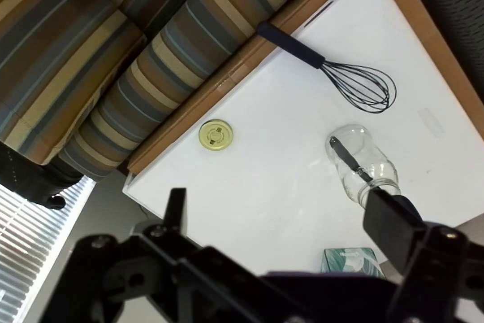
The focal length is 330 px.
Could you tell me whether the gold jar lid would fit into a gap 3 cm wide? (yes/no)
no
